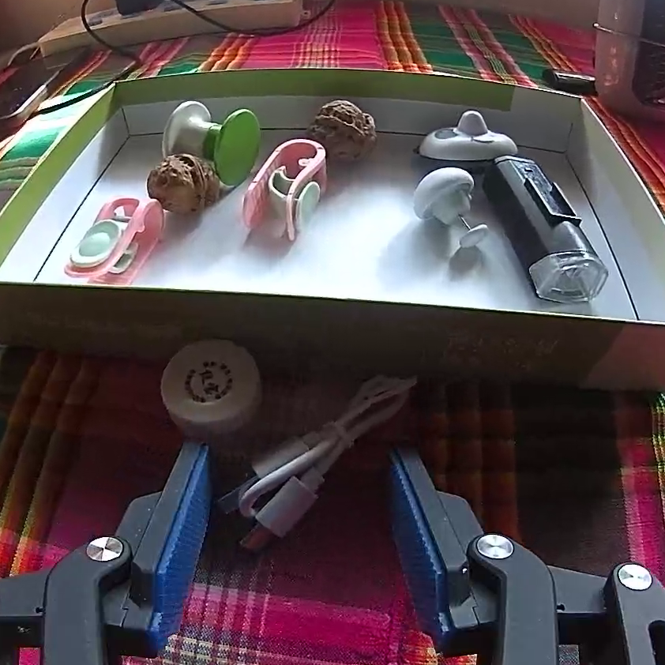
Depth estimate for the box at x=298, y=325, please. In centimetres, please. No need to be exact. 13 centimetres
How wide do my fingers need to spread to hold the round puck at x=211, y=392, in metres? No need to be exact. 0.03 metres
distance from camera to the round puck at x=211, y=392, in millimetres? 123 millimetres
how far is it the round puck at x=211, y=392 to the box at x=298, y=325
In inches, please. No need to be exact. 1 inch
